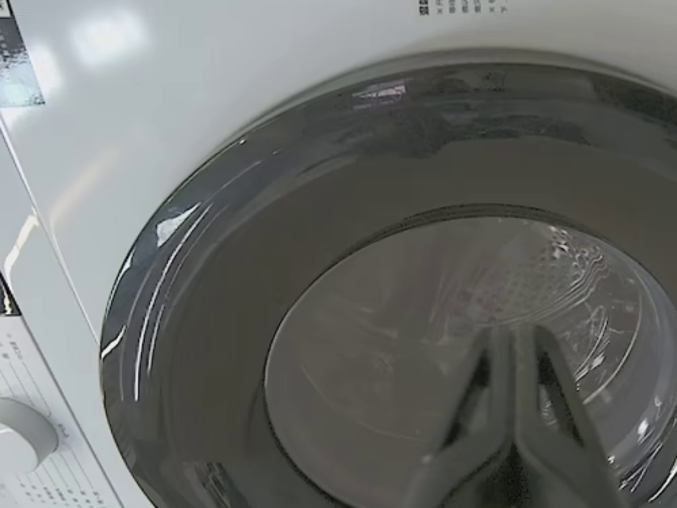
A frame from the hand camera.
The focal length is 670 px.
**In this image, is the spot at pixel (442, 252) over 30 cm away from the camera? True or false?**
true

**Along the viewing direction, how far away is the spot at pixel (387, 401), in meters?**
0.54 m

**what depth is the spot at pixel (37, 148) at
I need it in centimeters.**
46 cm

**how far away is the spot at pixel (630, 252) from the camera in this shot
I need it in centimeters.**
40 cm

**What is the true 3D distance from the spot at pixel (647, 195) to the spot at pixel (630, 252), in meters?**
0.05 m

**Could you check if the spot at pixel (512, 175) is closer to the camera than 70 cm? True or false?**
true

